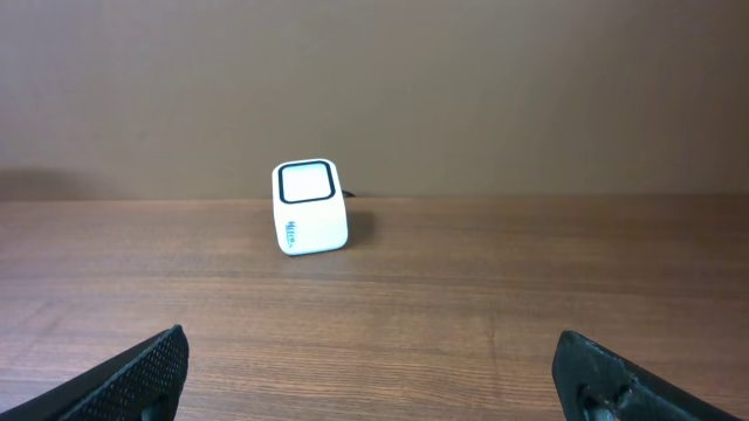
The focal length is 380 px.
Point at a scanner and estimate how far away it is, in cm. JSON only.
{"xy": [310, 208], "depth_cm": 47.2}
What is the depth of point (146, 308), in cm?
40.9
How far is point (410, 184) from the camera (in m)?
0.625
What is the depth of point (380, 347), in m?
0.341
